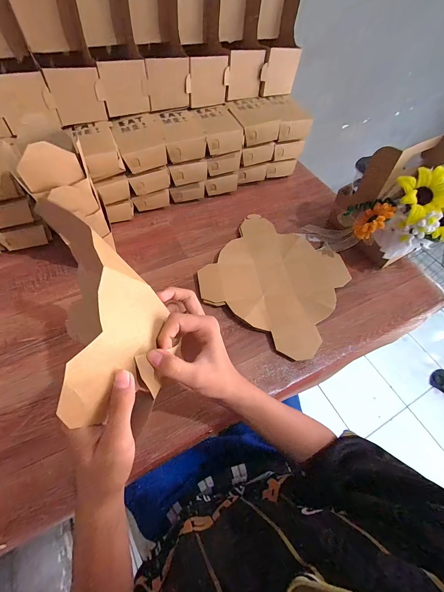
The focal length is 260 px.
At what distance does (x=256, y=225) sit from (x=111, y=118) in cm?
39.0

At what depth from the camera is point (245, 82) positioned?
2.059ft

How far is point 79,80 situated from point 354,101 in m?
1.166

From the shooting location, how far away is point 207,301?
50.1cm

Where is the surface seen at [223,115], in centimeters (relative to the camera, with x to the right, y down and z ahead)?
(0.3, -42.5, 61.3)

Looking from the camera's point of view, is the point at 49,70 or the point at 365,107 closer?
the point at 49,70

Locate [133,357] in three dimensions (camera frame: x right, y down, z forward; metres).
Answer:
(-0.082, 0.057, 0.243)

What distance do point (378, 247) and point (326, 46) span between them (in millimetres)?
1201

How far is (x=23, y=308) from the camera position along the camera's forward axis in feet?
1.598

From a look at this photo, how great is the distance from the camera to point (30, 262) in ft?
1.785

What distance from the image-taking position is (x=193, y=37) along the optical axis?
597mm

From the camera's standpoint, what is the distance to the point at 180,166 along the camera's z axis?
1.905 feet

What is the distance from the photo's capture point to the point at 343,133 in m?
1.257

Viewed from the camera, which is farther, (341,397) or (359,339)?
(341,397)

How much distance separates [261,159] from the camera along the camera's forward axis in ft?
2.204

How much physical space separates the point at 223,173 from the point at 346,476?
63.9 cm

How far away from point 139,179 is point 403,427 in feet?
4.759

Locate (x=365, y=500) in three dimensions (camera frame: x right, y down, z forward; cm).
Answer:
(17.0, 24.2, 30.9)

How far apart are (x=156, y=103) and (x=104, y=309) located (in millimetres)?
573

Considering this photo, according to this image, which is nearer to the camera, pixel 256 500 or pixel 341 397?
pixel 256 500

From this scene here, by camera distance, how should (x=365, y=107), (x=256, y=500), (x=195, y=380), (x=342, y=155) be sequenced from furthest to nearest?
(x=342, y=155)
(x=365, y=107)
(x=256, y=500)
(x=195, y=380)

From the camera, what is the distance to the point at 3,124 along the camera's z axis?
0.486 metres

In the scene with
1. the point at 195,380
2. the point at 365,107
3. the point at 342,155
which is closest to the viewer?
the point at 195,380
